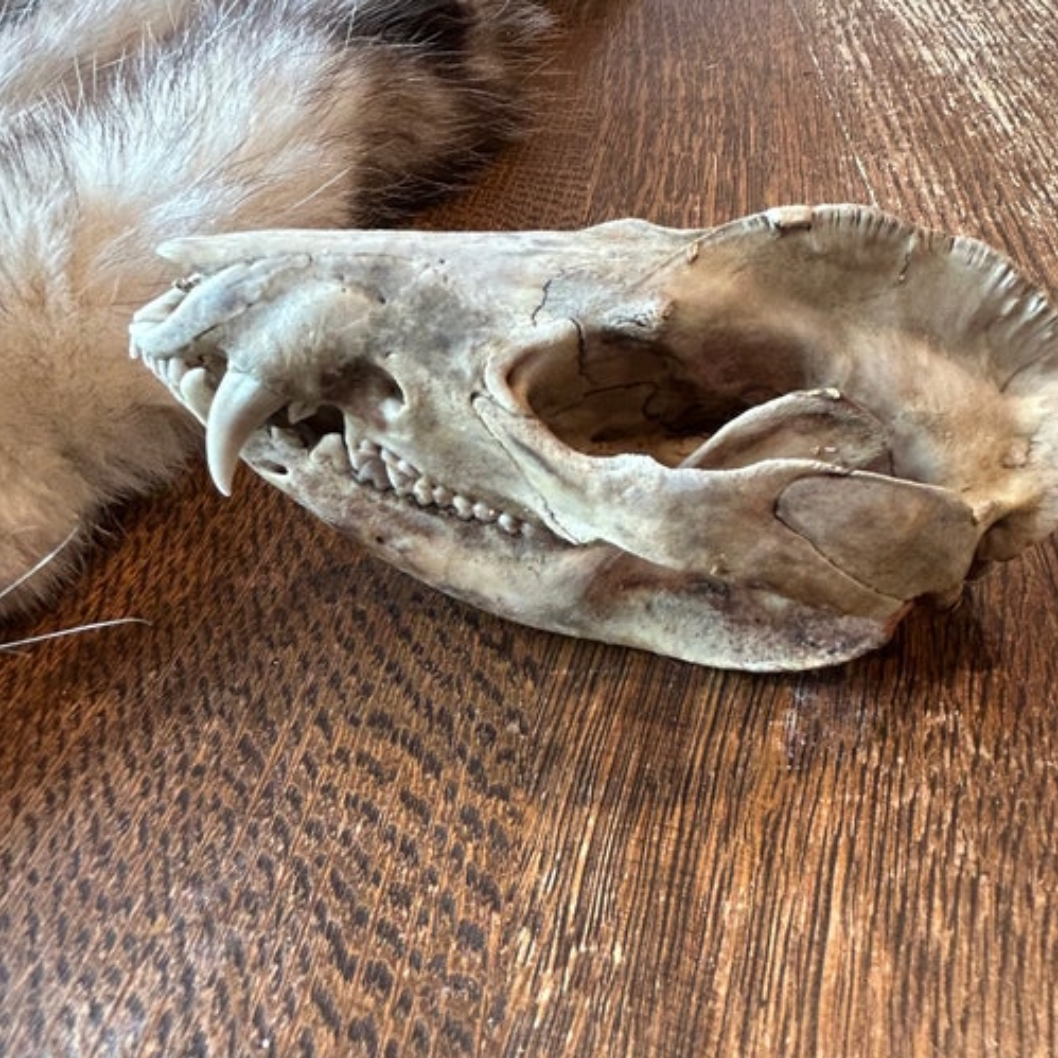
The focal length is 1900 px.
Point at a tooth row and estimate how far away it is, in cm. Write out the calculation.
Location: (361, 452)
Opposite edges: (132, 350), (531, 533)
Size in pixels = √((531 − 132)² + (533 − 350)²) = 439 px
Actual size ≈ 5.2 cm
Depth = focal length × actual size ÷ size in pixels = 1900 × 5.2 ÷ 439 = 22.5 cm
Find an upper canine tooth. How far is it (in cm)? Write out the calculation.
Location: (236, 422)
Opposite edges: (217, 488), (253, 376)
Size in pixels = √((253 − 217)² + (488 − 376)²) = 118 px
Actual size ≈ 1.4 cm
Depth = focal length × actual size ÷ size in pixels = 1900 × 1.4 ÷ 118 = 22.5 cm
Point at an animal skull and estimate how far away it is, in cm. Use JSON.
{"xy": [641, 418], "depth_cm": 22.1}
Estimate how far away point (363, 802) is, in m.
0.22
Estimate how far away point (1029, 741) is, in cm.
21.1
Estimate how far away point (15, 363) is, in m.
0.25
